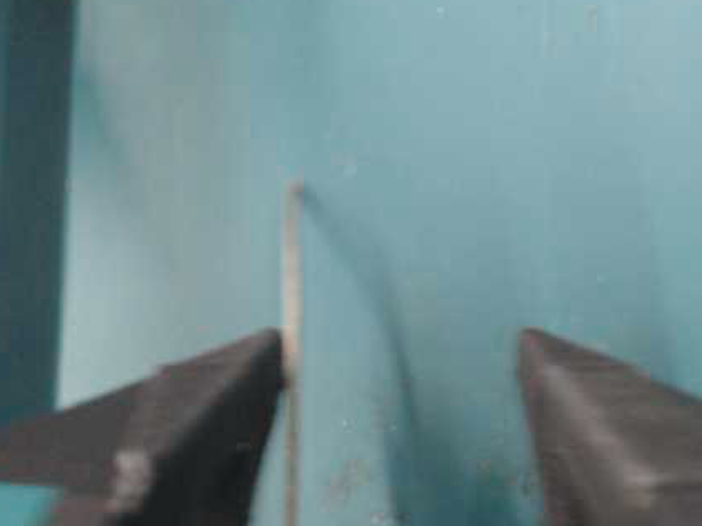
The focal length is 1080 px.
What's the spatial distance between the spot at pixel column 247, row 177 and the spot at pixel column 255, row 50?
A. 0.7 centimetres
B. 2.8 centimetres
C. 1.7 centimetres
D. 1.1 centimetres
B.
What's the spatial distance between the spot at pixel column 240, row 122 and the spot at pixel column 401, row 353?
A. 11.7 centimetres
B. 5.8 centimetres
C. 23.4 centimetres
B.
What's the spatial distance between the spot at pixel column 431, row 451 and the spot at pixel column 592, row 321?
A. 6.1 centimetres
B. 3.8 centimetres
B.
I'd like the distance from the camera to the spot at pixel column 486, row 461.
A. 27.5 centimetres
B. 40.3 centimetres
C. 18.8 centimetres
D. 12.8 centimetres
C.
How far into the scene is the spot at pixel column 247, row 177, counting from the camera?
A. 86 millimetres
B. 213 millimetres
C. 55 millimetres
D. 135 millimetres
B.
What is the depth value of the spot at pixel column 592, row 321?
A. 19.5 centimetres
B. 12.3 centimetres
A.
